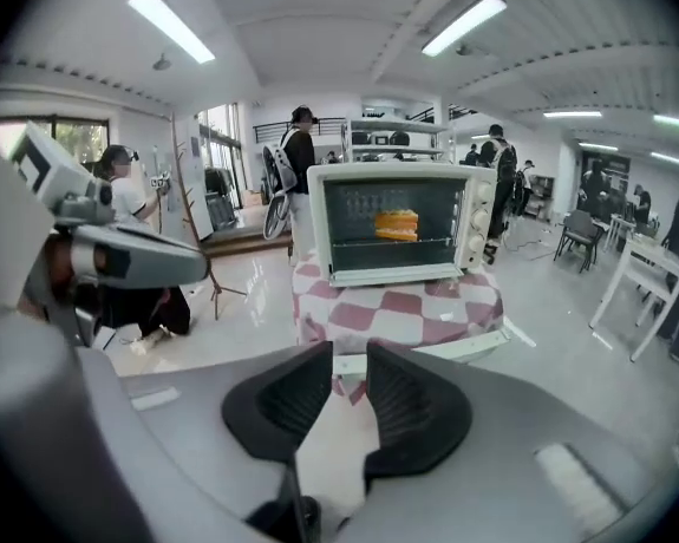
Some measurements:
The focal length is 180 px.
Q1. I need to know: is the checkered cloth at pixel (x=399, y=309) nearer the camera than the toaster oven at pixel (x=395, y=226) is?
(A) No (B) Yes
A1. B

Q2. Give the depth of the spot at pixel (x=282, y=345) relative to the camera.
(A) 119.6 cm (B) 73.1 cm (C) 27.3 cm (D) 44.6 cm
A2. A

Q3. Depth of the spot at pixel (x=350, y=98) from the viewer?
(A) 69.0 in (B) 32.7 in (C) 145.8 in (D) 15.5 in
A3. C

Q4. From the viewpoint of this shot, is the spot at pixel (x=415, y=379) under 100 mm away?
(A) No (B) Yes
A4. B

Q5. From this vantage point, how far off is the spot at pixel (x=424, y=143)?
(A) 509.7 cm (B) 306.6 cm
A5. B

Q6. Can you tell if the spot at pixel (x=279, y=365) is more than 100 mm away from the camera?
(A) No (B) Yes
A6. A

